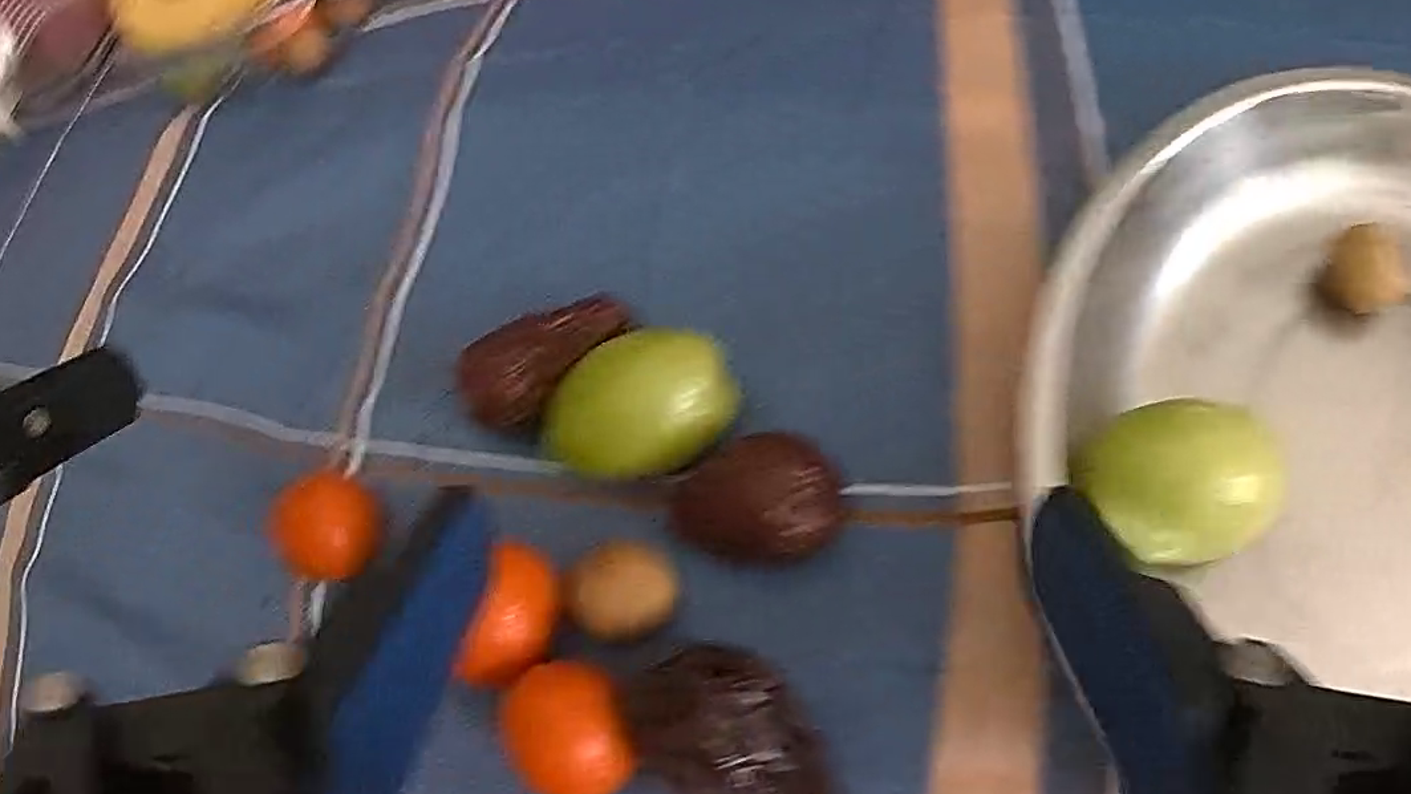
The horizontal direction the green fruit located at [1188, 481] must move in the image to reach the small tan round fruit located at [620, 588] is left.
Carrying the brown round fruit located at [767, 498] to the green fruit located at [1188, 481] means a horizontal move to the right in the frame.
